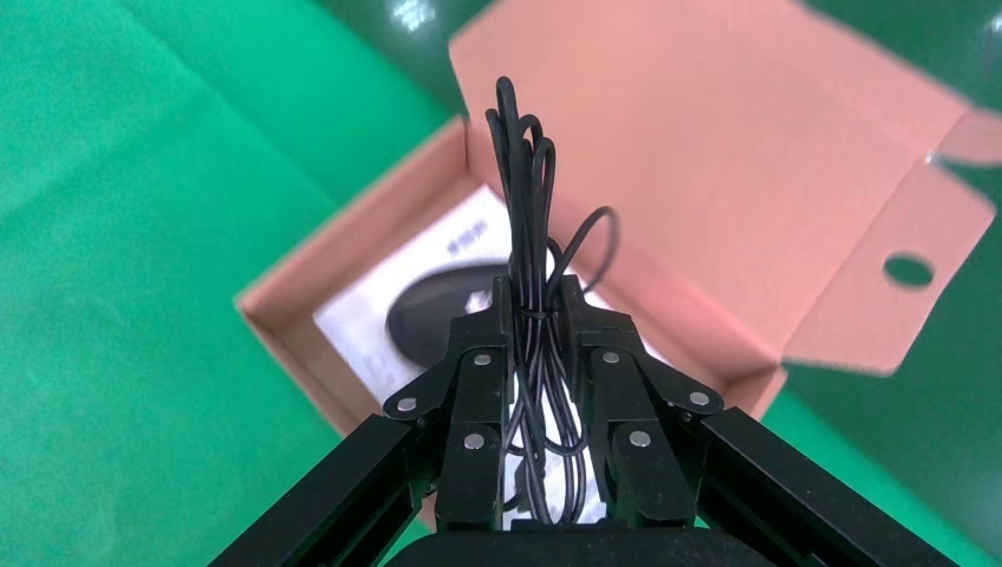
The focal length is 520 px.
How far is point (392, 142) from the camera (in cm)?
39.3
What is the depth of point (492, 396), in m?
0.10
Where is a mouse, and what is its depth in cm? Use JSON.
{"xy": [433, 301], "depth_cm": 32.8}
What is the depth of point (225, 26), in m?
0.43
